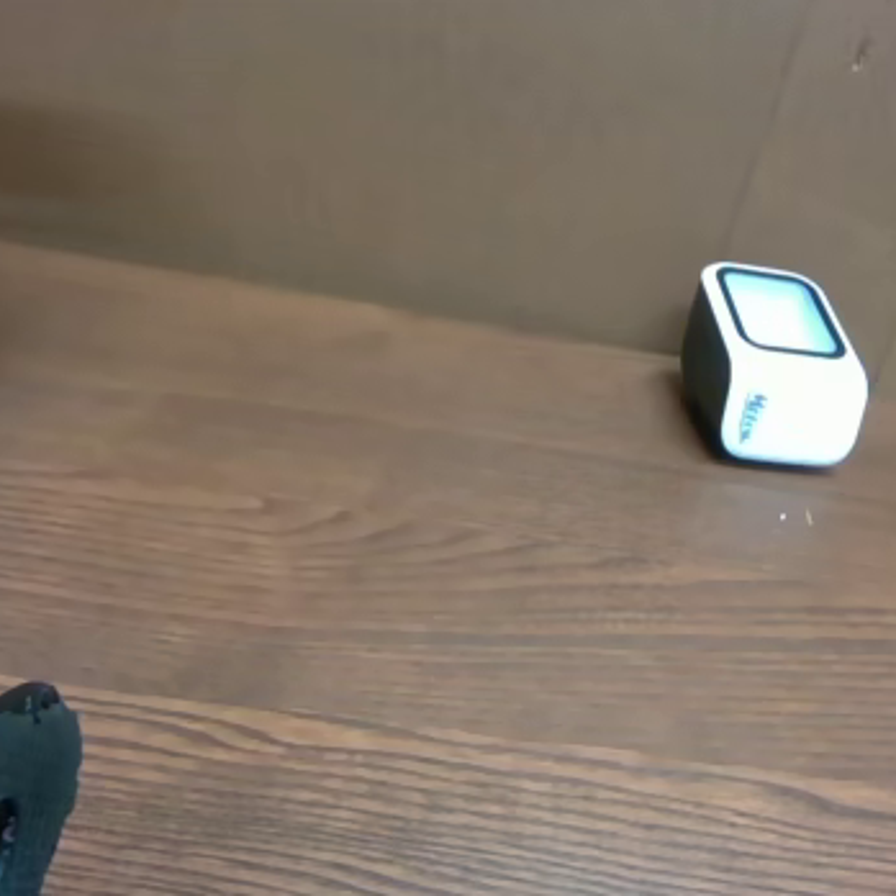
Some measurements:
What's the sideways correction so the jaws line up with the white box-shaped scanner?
right: 14.7 cm
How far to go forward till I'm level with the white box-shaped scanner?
~37.4 cm
